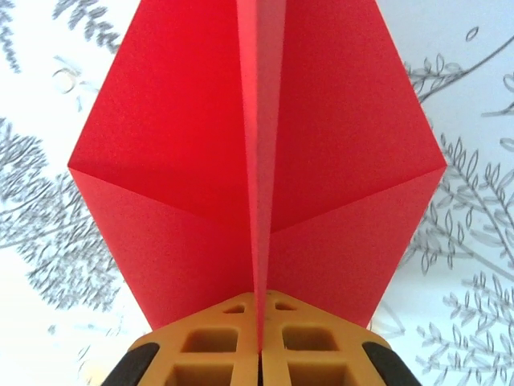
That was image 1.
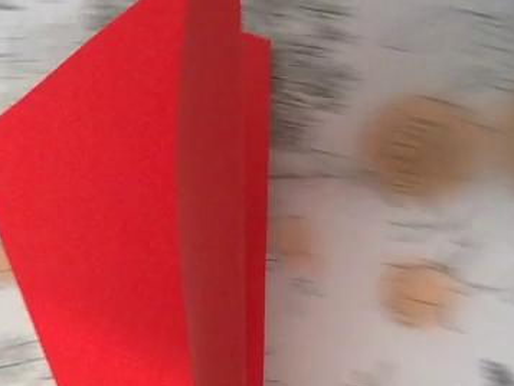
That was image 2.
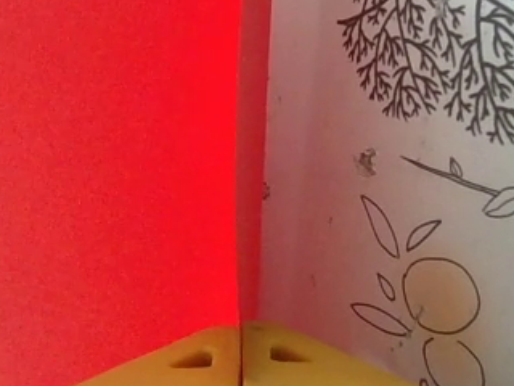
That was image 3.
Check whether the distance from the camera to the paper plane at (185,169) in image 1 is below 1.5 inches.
No
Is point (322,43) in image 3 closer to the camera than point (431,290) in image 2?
Yes
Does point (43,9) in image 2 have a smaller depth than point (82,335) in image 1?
No
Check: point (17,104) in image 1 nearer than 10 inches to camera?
Yes
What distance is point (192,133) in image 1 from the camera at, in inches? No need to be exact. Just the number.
3
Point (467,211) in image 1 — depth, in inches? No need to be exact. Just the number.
4
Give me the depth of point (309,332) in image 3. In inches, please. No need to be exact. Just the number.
5
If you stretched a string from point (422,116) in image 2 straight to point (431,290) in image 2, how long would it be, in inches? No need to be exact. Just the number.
2
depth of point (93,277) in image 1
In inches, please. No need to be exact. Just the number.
4
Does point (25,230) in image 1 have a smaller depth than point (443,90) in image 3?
No
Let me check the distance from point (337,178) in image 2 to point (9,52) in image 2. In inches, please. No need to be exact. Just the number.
5
